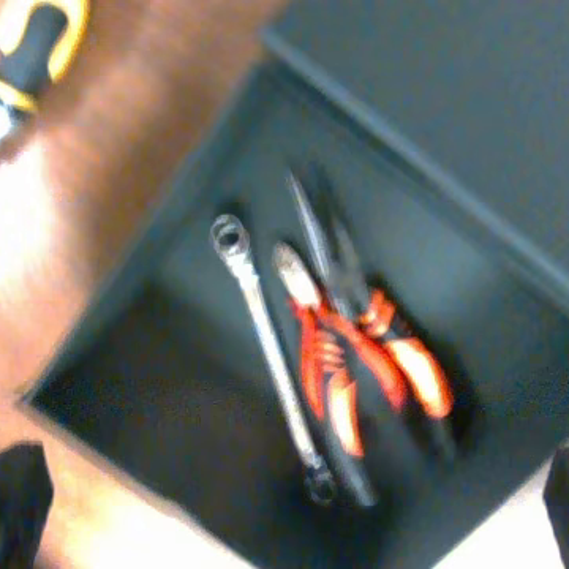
With the camera held level facing south, which way from centre lies the handle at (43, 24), east or west? -> east
Cutting the print down the middle and keeping only the right piece, would you still have most of the handle? -> no
In a top-to-bottom list of what's in the photo, would the spanner be placed ahead of the handle? -> no
